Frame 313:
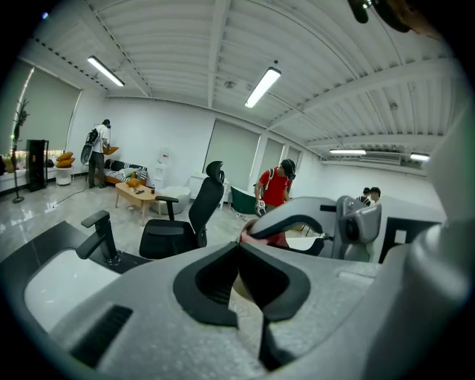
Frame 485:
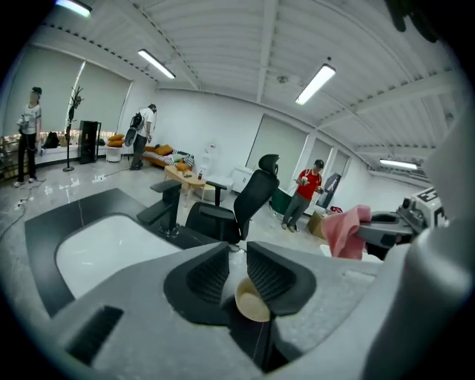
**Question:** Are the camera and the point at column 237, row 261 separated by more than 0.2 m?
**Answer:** Yes.

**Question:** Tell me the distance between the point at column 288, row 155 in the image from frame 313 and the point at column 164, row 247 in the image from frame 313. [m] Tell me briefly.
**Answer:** Somewhere around 4.46 m.

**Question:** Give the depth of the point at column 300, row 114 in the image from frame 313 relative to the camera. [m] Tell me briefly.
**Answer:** Estimated at 2.06 m.

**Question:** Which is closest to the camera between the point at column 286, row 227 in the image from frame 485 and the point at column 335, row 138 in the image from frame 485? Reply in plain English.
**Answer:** Looks like the point at column 286, row 227 in the image from frame 485.

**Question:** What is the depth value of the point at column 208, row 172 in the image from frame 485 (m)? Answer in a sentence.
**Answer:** It's roughly 3.22 m from the lens.

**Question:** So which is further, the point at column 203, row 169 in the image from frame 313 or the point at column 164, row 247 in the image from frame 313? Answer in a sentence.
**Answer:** It's the point at column 203, row 169 in the image from frame 313.

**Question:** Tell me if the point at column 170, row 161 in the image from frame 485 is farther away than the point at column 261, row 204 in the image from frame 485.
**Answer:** Yes.

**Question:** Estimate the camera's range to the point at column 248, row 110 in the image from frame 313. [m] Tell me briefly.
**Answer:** Maybe 2.87 m.

